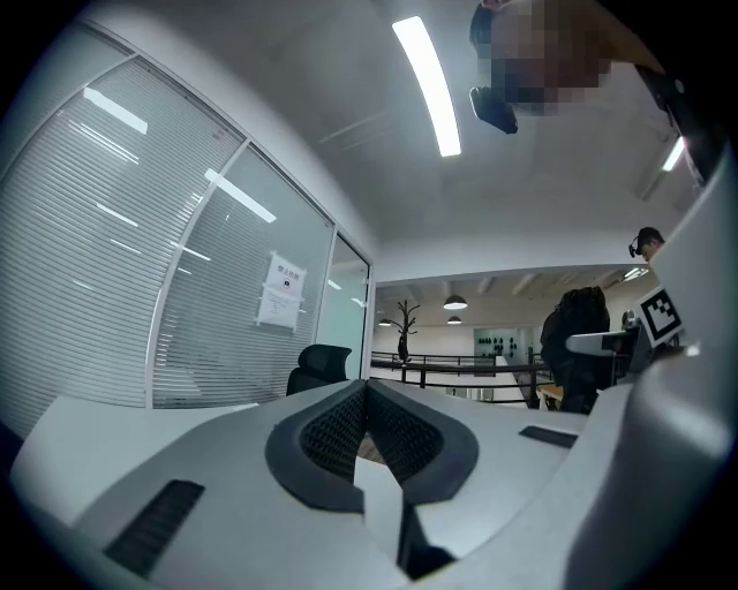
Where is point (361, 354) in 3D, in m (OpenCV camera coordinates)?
(-0.041, 0.717, 2.090)

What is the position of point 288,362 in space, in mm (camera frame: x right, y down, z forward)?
(-527, 459, 1114)

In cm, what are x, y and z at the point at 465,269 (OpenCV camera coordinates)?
(127.2, -34.9, 201.2)

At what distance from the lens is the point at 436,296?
5.430 metres

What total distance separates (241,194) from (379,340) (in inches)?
213.93

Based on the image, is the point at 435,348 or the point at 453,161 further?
the point at 435,348

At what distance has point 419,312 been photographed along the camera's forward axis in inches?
222.80

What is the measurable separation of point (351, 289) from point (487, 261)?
68.56 inches

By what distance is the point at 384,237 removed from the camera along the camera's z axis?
269.5 centimetres

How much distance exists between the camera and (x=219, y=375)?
69.7 cm

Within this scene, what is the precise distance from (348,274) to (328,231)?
1.795 ft

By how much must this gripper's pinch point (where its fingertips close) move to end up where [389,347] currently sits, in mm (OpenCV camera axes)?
(792, 1623, 5444)

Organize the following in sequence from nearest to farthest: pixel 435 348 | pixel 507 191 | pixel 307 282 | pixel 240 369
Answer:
pixel 240 369 < pixel 307 282 < pixel 507 191 < pixel 435 348

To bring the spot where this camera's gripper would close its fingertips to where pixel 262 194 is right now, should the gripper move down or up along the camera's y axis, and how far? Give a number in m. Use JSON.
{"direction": "up", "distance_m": 0.733}

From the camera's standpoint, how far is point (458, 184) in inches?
86.86

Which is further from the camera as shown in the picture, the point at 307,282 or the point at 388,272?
the point at 388,272

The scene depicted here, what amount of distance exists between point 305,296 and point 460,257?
1950 millimetres

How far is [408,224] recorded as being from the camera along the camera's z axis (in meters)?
2.583

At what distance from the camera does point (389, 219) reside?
276.6 cm

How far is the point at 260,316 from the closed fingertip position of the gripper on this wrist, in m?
1.059

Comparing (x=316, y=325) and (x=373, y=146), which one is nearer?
(x=316, y=325)

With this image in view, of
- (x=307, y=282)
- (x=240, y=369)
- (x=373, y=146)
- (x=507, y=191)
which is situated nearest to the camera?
(x=240, y=369)

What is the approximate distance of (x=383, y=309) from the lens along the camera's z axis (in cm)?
581.7

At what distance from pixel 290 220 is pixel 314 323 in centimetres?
82.1

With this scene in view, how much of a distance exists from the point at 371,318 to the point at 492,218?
223.0 cm

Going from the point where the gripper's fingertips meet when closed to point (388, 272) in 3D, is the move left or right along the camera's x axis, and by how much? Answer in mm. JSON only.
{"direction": "right", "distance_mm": 325}

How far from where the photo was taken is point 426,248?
2.333 m
